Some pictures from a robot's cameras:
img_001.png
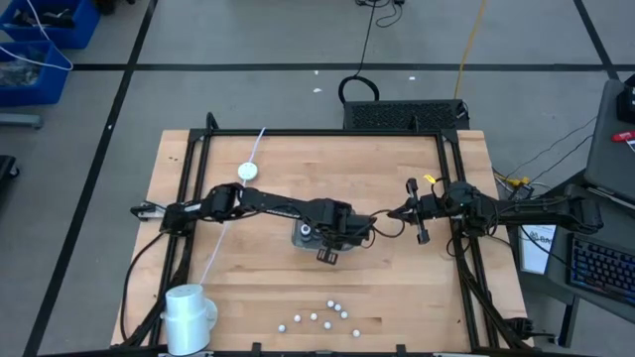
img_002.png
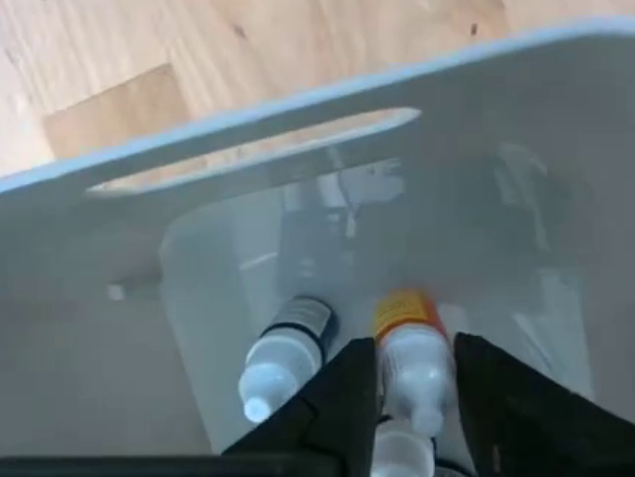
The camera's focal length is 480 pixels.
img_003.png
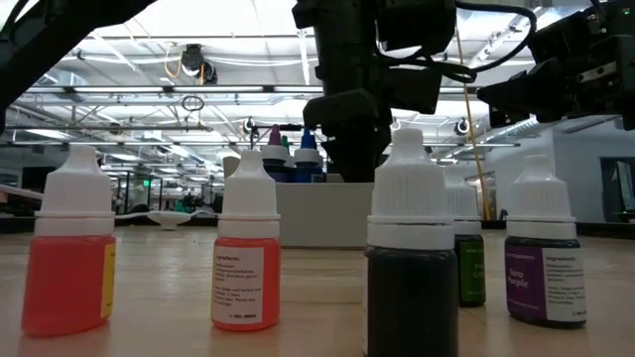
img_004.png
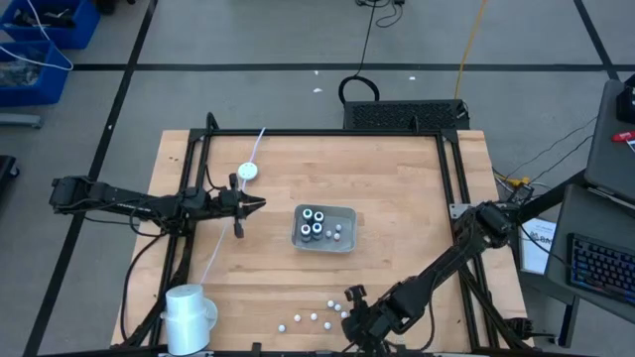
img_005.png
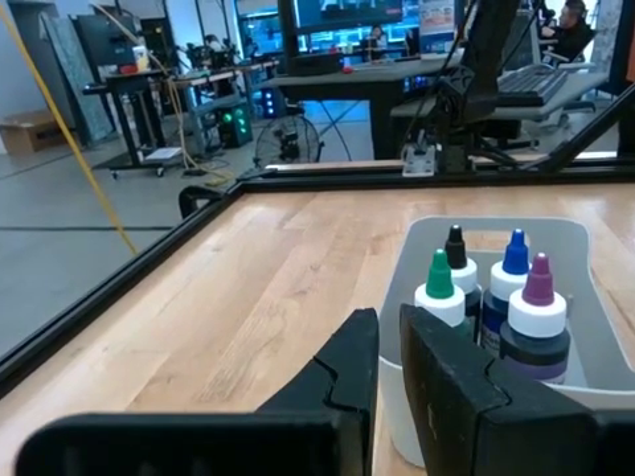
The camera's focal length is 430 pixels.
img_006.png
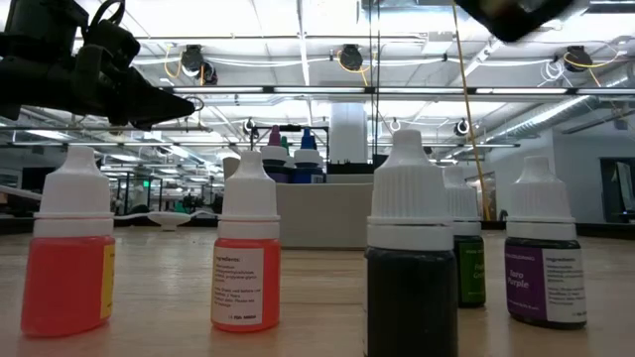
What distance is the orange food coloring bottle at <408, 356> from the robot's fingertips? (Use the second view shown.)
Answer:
Around 0.012 m, I'd say.
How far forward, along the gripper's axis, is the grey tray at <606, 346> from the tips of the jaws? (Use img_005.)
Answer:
The grey tray at <606, 346> is 0.127 m ahead.
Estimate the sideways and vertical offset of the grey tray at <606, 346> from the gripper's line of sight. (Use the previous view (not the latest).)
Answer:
Translate 0.150 m to the right and 0.094 m down.
